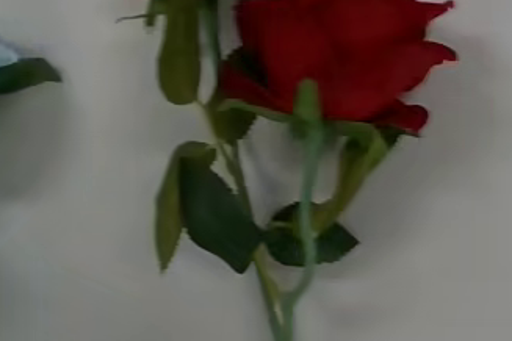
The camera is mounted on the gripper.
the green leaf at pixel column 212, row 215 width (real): 2.6 cm
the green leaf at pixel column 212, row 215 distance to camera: 25.8 cm
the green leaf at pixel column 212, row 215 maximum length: 4.7 cm
